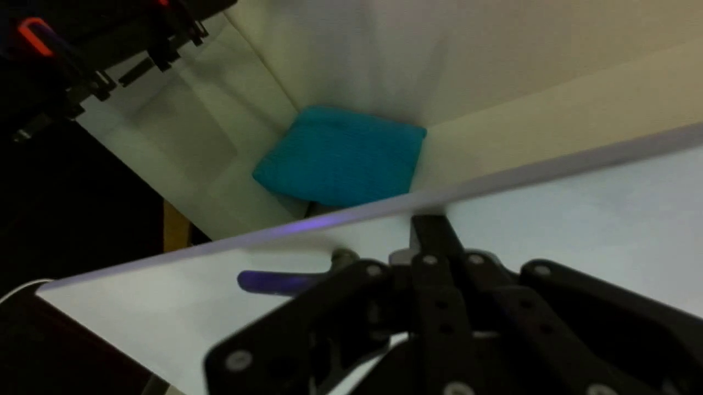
Input: Of the surface at (544, 108) and the surface at (383, 270), which sits deeper in the scene?
Output: the surface at (544, 108)
Input: Of the surface at (427, 147) and the surface at (572, 358), which sits deeper in the scene?
Output: the surface at (427, 147)
Input: Roughly how far is the surface at (484, 66) from the surface at (427, 147) in the actual scene in feet?
Output: around 1.0 ft
Input: Estimate how far from the lens the surface at (484, 66) is. Use feet.
Output: around 4.1 ft
Input: Estimate how far from the lens the surface at (380, 161) is. Use feet.
Output: around 4.2 ft
Input: At what distance from the camera does the surface at (504, 48) appear in feet?
Output: around 3.9 ft
